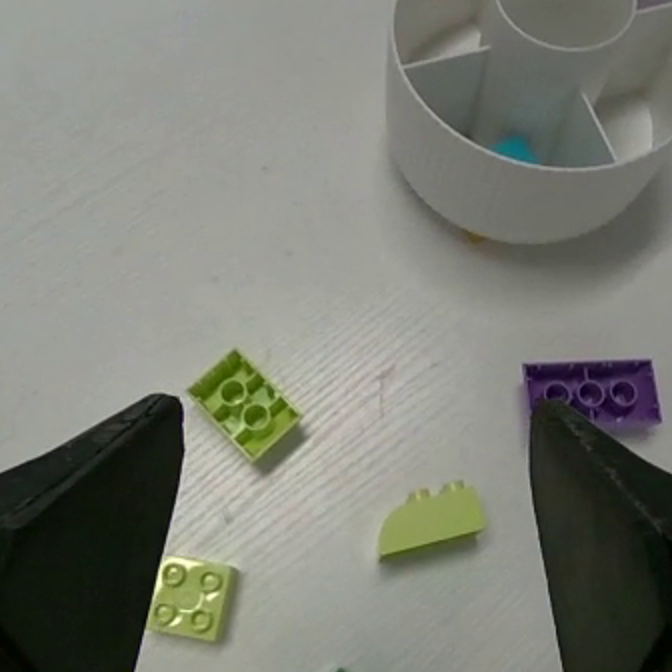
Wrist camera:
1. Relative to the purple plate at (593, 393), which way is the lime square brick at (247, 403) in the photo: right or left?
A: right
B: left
B: left
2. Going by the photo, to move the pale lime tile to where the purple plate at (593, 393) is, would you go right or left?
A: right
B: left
A: right
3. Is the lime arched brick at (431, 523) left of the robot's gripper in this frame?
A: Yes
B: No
B: No
